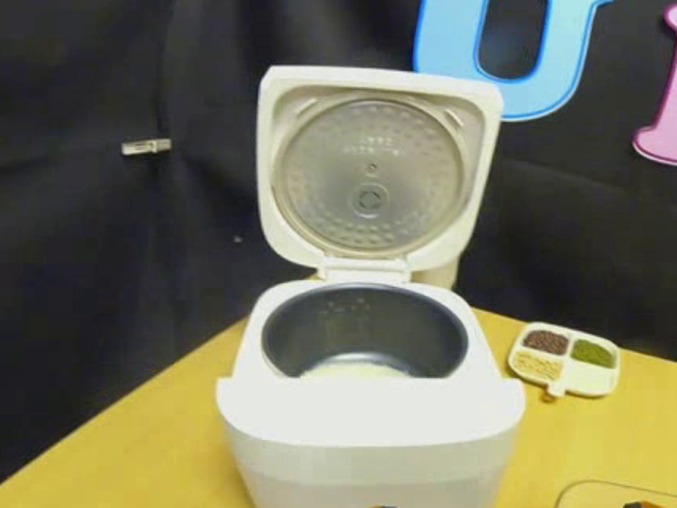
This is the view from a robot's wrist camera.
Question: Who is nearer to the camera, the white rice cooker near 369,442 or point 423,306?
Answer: The white rice cooker near 369,442.

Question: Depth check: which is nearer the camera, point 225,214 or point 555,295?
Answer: Point 555,295.

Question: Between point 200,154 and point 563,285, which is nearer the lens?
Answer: Point 563,285.

